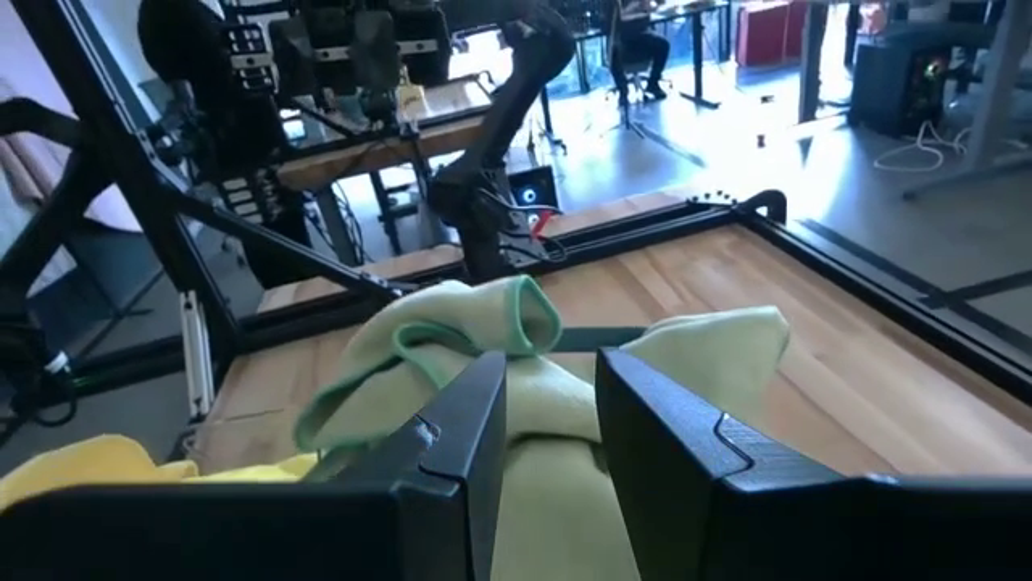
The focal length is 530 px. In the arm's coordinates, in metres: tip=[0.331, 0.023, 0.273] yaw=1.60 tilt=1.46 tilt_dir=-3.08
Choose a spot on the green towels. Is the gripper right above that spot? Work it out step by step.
Green towels: at (468, 323)
Spot straight below the gripper: below the image
Offset right in the image ≈ -0.042 m
Offset up in the image ≈ 0.110 m
Image right, in the arm's axes = (cos(yaw), sin(yaw)) = (cos(1.60), sin(1.60)) = (-0.029, 1.000)
Image up, in the arm's axes = (-sin(yaw), cos(yaw)) = (-1.000, -0.029)
Move = offset right * image right + offset up * image up = -0.042 * (-0.029, 1.000) + 0.110 * (-1.000, -0.029) = (-0.109, -0.045) m
Target = tip + move = (0.331, 0.023) + (-0.109, -0.045) = (0.222, -0.022) m
Distance to move = sqrt((-0.109)^2 + (-0.045)^2) = 0.118 m
Lined up (within 0.02 m)? 0.118 >= 0.02, so no
